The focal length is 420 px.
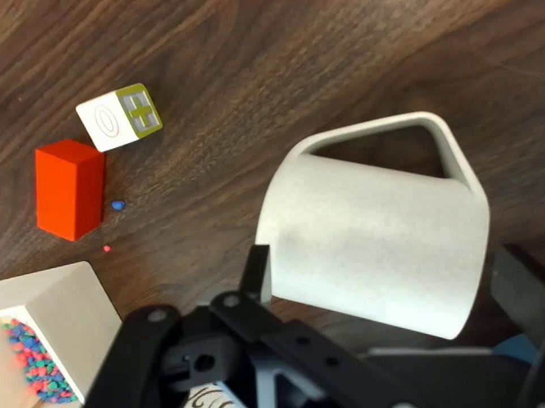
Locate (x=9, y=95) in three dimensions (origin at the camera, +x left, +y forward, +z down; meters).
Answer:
(0.186, 0.313, -0.077)

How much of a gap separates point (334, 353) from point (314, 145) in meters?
0.16

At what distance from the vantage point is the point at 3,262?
1.273ft

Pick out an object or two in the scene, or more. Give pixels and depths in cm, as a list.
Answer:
- cream loop-handled jug [377,238]: 17.6 cm
- tabletop [281,56]: 24.3 cm

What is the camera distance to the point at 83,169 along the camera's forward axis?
28.9 centimetres

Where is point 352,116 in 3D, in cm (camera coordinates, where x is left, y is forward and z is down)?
(-4.8, 24.4, -5.2)

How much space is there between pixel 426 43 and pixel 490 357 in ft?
0.58

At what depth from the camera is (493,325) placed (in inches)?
10.66

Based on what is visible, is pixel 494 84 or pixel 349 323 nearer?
pixel 494 84

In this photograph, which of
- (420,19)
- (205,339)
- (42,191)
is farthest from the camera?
(42,191)

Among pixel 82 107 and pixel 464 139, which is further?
pixel 82 107

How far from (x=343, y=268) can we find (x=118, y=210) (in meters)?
0.21

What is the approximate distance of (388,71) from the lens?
227mm

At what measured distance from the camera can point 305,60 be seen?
23.9 centimetres

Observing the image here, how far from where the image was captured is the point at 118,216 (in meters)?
0.33

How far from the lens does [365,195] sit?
0.18 metres

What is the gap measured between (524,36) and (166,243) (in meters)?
0.27

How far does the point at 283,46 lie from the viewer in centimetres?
24.0
